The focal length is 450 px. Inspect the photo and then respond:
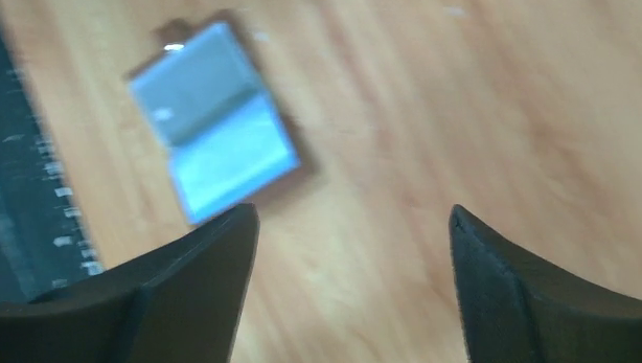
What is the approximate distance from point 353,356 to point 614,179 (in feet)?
0.742

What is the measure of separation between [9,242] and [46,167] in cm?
7.3

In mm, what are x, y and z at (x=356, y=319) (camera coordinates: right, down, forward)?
(27, 103, 343)

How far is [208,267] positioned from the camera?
11.0cm

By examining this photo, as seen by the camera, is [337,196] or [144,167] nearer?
[337,196]

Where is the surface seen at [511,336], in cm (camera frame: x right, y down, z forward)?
(3.5, 2.9, 8.1)

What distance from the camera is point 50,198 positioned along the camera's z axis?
417 mm

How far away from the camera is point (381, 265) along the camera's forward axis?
1.104ft

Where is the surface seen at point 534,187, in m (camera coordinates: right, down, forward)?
(0.151, 0.005, 0.305)

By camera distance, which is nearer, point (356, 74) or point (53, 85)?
point (356, 74)

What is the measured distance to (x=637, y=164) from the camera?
285 mm

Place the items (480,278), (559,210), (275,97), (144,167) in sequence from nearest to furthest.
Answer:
1. (480,278)
2. (559,210)
3. (275,97)
4. (144,167)

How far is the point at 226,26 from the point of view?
35.4cm

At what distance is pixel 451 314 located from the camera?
32.3 cm

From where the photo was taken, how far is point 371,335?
13.37 inches

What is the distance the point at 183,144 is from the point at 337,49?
143 mm

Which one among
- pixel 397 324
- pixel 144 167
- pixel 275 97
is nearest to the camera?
pixel 397 324

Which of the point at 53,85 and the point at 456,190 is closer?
the point at 456,190

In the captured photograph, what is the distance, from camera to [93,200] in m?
0.405

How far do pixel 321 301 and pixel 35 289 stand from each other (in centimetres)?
25.7

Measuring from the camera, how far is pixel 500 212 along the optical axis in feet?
1.022

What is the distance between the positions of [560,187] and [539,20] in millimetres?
120

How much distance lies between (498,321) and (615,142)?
266 millimetres
